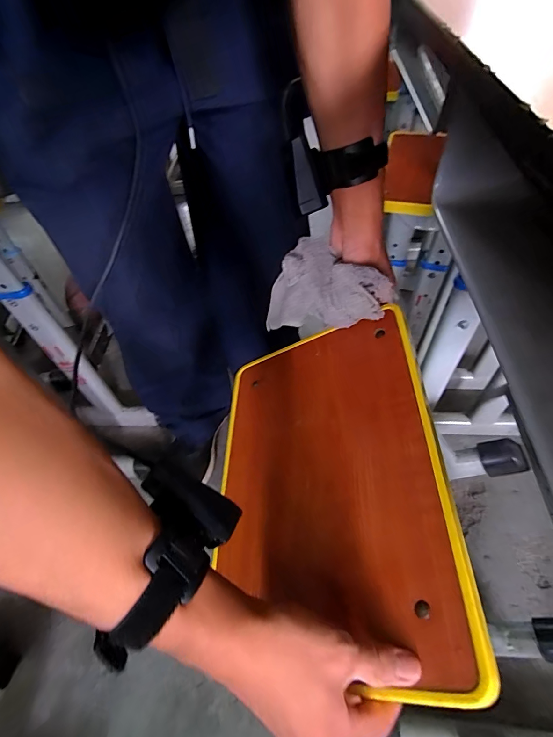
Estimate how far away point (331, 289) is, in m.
0.386
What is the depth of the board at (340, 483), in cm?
36.4
